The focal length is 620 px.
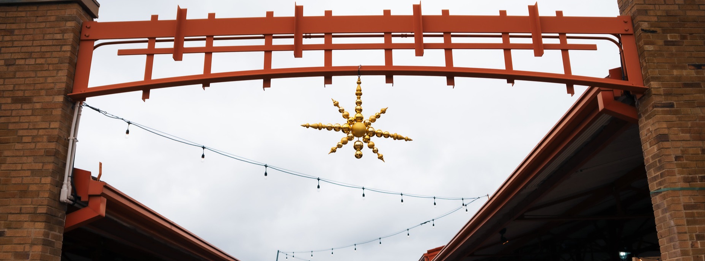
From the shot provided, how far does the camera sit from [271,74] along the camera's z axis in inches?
302

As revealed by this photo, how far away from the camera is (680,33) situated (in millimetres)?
7564

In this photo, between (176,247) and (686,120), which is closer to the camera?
(686,120)

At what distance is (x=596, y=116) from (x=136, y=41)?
5972 mm

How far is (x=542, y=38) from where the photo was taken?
7.94m

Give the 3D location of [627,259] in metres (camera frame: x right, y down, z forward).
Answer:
(7.53, 3.53, 16.86)

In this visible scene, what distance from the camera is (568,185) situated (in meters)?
11.4

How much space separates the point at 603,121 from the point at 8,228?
7.27 metres

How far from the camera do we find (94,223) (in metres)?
9.95

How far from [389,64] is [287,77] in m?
1.27

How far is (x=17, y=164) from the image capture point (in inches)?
293

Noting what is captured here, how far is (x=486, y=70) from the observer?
7.50 meters

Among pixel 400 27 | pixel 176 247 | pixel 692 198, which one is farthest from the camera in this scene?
pixel 176 247

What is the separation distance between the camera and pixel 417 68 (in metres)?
7.55

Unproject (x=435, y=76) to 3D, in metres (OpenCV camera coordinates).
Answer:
(1.03, -0.68, 7.70)

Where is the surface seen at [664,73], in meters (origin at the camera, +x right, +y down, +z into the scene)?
(3.70, -0.67, 7.29)

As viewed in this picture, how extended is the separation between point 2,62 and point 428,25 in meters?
5.44

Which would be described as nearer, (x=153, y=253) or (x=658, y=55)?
(x=658, y=55)

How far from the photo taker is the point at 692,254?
6481 millimetres

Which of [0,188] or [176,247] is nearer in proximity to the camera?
[0,188]

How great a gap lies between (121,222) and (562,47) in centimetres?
693

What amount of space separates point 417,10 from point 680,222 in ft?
13.0

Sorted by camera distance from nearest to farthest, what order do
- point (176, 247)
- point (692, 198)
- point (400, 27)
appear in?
point (692, 198) → point (400, 27) → point (176, 247)
